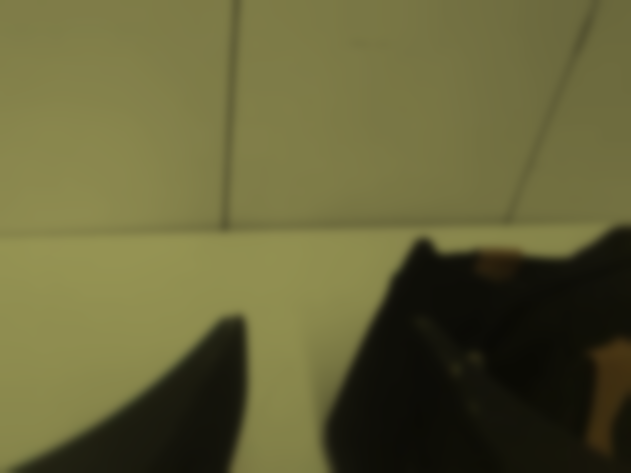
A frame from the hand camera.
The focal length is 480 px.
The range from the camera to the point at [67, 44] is 0.42 metres.
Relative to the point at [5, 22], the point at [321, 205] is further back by 0.18 metres.
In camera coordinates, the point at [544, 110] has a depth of 0.58 metres.
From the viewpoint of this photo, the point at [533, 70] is 0.55 metres away.
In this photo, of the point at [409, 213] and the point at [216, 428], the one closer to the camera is the point at [216, 428].
